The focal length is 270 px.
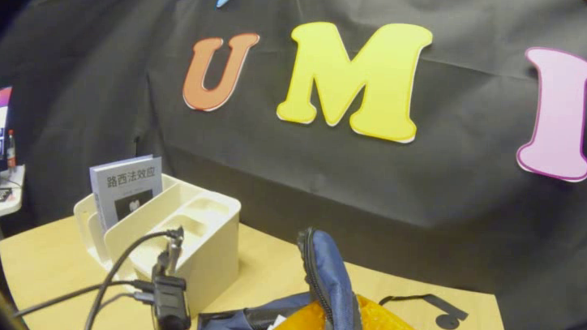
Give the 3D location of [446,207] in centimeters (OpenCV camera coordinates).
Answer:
(29.6, 8.8, 45.1)

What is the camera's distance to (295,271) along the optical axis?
576 mm

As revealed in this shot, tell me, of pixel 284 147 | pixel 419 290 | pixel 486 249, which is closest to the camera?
pixel 486 249

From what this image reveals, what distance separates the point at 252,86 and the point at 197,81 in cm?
28.4

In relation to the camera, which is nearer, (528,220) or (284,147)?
(528,220)

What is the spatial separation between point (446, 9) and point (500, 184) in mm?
458

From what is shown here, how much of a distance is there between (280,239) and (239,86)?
0.528 meters

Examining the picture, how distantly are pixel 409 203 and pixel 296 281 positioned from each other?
31.3 centimetres

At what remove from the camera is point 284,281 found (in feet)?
1.745

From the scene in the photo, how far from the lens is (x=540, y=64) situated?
30.6 cm

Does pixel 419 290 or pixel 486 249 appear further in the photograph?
pixel 419 290

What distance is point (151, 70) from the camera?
3.469 feet

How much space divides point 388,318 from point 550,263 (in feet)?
1.875

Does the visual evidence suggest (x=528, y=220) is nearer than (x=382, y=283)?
Yes

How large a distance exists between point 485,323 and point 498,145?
0.433 metres

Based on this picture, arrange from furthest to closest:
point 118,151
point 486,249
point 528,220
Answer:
point 118,151 > point 486,249 > point 528,220

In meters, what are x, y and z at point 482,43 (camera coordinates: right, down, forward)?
(0.365, -0.306, 0.393)

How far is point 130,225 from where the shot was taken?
41.4 cm

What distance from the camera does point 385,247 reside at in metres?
0.547

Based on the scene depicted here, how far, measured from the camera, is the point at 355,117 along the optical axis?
569 millimetres

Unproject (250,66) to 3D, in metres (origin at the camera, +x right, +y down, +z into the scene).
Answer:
(-0.138, -0.339, 0.757)

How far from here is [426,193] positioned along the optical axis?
47.5 cm

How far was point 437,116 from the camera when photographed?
1.508ft
